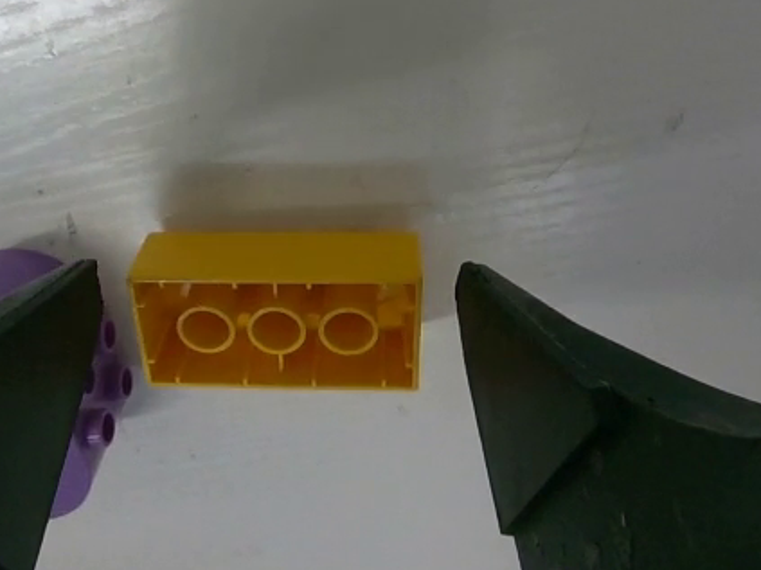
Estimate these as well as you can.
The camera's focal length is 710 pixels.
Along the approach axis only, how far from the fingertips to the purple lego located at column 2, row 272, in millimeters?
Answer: 14 millimeters
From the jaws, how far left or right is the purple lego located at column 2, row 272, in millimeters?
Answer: 68 millimeters left
